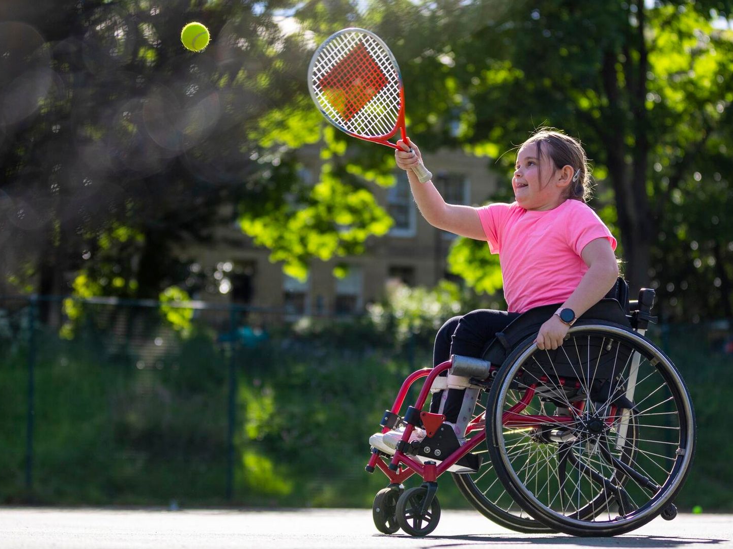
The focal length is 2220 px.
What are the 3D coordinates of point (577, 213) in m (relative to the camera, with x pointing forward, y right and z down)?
(8.89, 0.85, -0.24)

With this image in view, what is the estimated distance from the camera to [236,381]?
2168 cm

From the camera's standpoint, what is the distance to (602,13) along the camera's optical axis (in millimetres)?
27126

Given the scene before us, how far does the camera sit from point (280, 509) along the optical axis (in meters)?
18.8

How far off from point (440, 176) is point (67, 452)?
55.2 m

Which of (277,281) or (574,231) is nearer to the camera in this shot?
(574,231)

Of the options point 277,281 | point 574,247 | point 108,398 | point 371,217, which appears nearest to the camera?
point 574,247

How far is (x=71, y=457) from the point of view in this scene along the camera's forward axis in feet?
66.5

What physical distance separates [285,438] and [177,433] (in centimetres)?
155

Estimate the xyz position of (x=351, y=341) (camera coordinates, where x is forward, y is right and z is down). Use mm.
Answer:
(23126, -151, 702)

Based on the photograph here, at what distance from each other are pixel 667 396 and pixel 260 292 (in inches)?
2534

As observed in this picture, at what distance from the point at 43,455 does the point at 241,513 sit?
371cm

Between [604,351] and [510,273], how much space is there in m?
0.80

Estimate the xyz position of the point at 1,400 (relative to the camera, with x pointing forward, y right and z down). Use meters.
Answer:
(20.02, -3.28, 1.13)

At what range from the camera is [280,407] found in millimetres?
22427

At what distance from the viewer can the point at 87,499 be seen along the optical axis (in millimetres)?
19263

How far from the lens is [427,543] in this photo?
25.4 ft

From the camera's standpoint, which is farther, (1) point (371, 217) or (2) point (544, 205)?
(1) point (371, 217)

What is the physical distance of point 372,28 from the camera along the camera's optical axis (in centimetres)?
1939

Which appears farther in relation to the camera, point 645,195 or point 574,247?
point 645,195

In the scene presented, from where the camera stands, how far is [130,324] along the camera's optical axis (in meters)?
21.1

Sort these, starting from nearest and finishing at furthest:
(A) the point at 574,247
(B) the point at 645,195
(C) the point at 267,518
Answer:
(A) the point at 574,247, (C) the point at 267,518, (B) the point at 645,195

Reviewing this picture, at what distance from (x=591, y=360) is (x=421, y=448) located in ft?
2.44
